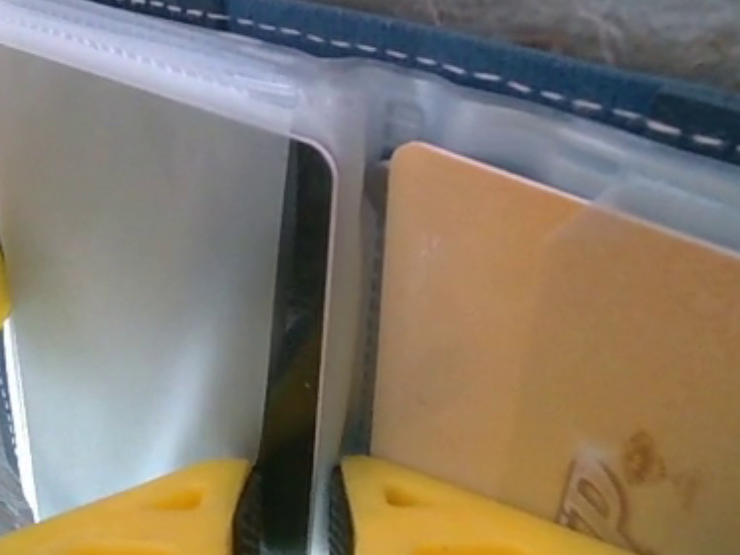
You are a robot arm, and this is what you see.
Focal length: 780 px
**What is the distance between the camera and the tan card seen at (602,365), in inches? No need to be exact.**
That's 3 in.

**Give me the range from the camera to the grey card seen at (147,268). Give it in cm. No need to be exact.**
About 9 cm from the camera.

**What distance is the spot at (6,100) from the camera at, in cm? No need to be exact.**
It's 10 cm away.

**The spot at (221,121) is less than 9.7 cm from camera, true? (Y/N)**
Y.

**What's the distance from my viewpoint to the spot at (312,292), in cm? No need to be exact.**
It's roughly 8 cm from the lens.

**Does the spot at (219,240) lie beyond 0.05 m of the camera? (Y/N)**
Y.

